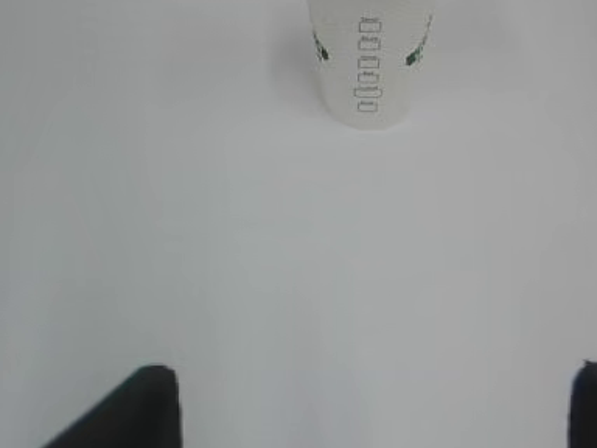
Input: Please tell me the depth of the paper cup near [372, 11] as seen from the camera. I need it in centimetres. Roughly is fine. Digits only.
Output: 40
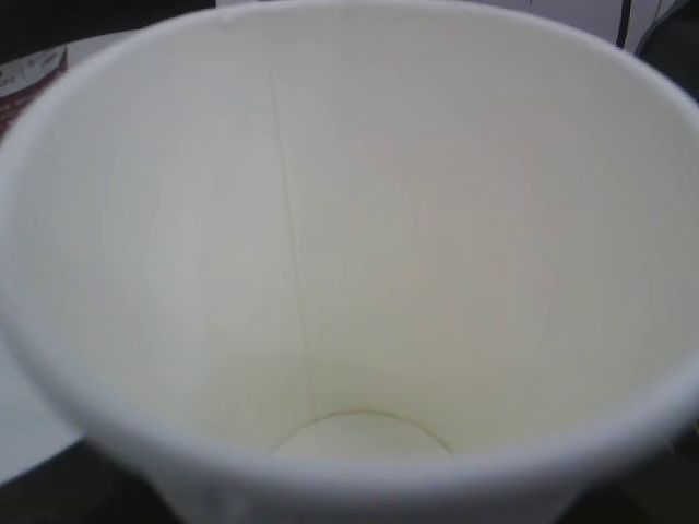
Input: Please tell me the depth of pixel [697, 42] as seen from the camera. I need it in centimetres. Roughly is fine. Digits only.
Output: 34
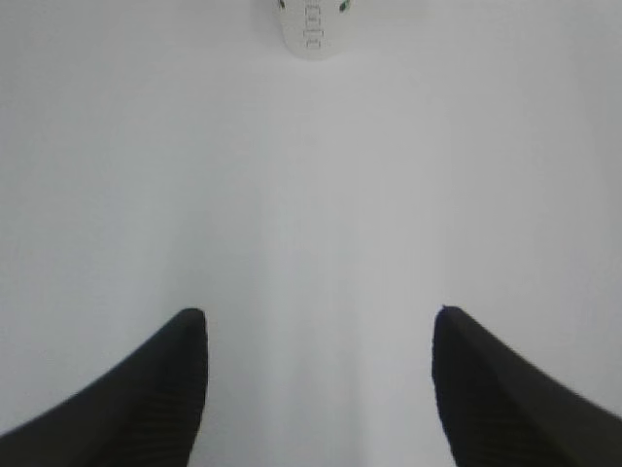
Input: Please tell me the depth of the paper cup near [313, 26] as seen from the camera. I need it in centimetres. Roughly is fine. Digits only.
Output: 40
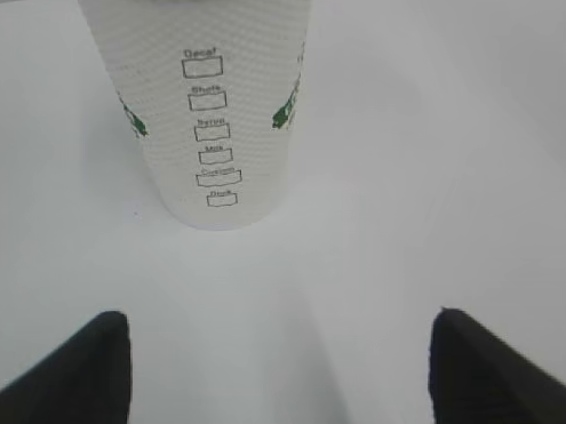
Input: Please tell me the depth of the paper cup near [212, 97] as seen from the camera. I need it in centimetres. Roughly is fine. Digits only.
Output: 18
